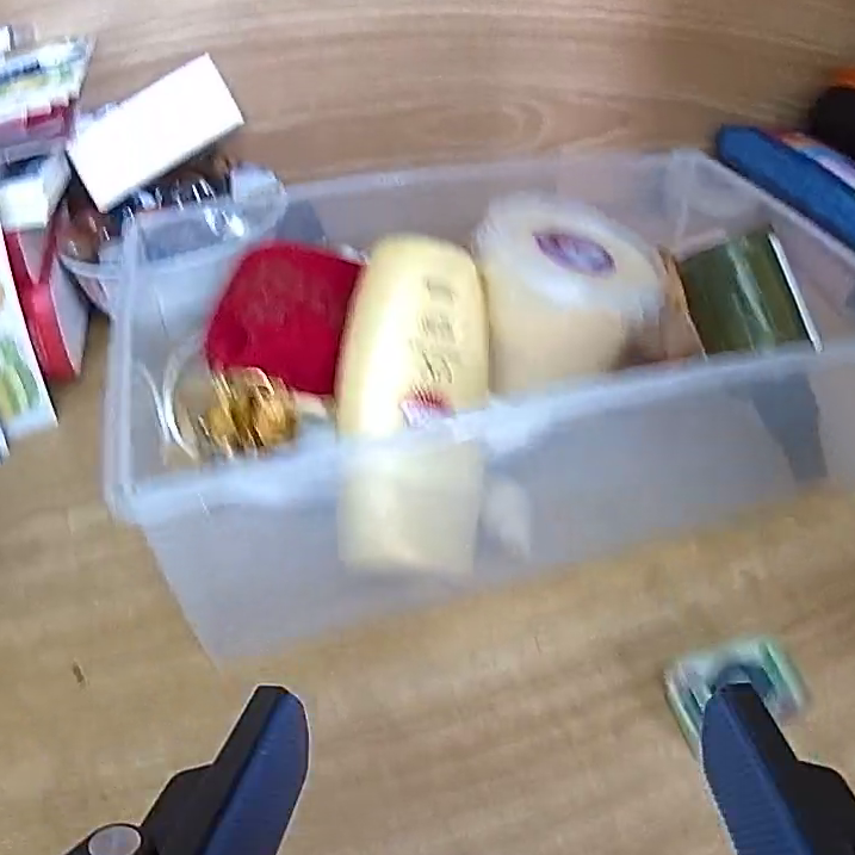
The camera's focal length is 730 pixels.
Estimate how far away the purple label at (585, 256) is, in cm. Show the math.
True size ≈ 2.8 cm
Opposite edges: (534, 241), (614, 265)
Size in the image = sqrt((614 - 534)^2 + (265 - 241)^2) = 84 px
Depth = focal length * true size / size in the image = 730 * 2.8 / 84 = 24.3 cm
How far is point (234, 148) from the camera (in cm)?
32.4
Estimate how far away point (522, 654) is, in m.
0.21
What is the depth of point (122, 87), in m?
0.28
